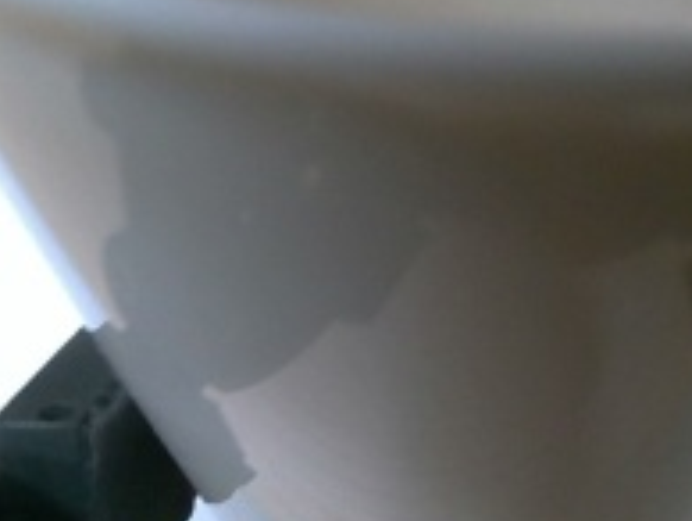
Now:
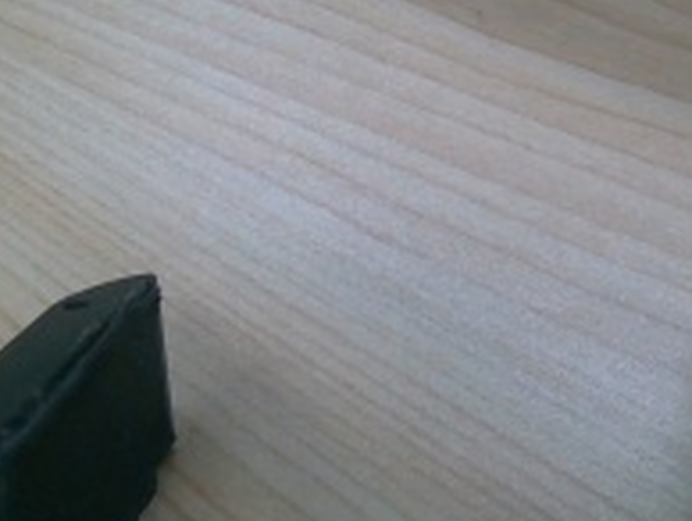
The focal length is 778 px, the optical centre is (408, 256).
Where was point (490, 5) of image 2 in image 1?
out of view
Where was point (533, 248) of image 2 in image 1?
out of view
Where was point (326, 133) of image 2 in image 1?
out of view
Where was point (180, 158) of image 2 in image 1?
out of view
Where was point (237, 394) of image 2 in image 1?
out of view
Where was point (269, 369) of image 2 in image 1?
out of view
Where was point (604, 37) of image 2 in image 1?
out of view
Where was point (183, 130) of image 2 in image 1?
out of view
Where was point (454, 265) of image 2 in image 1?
out of view
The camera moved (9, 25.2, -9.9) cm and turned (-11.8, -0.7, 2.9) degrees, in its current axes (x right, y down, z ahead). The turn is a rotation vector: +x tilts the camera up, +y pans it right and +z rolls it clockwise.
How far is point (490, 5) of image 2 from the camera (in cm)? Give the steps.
In image 1: out of view, so can't triangulate
Depth ≈ 14.2 cm
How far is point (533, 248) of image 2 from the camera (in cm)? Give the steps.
In image 1: out of view, so can't triangulate
Depth ≈ 11.8 cm
